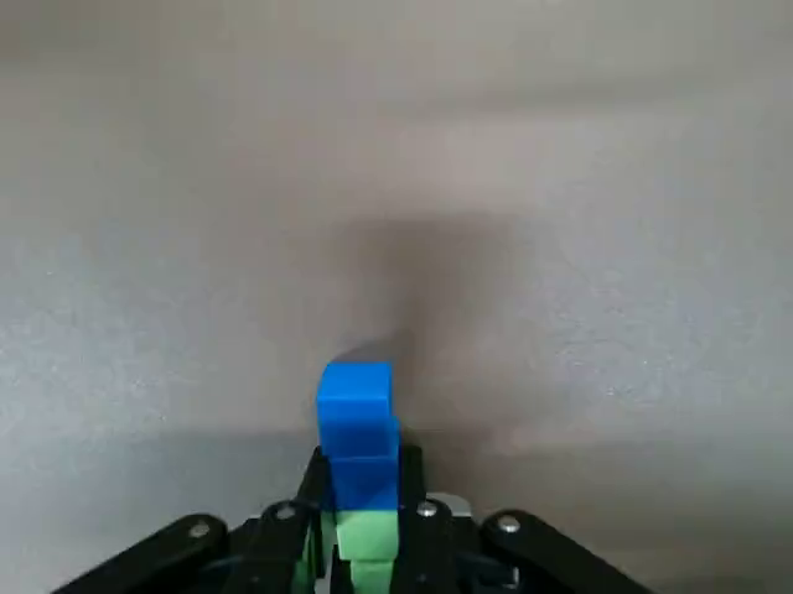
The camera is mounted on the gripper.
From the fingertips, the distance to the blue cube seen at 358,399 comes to 4.8 centimetres.
